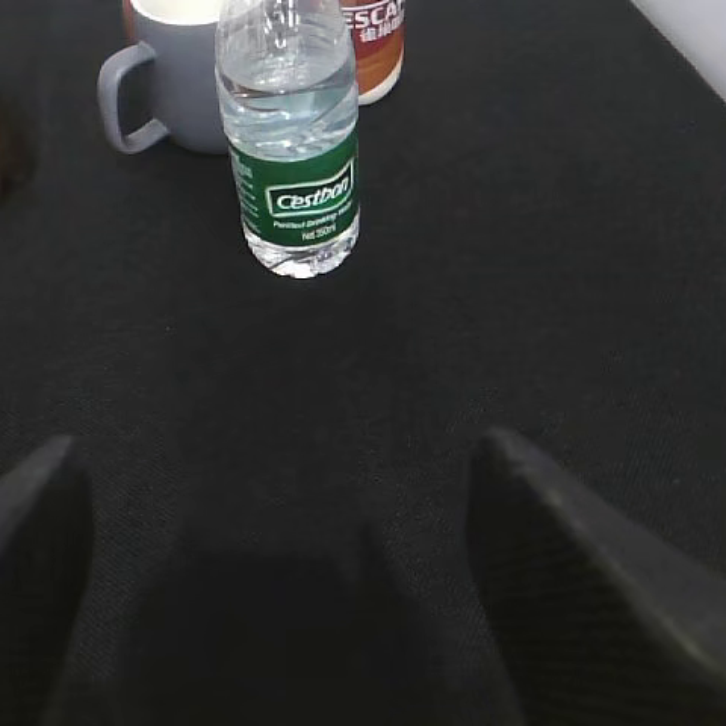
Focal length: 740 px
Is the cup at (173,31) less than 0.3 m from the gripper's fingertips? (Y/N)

Y

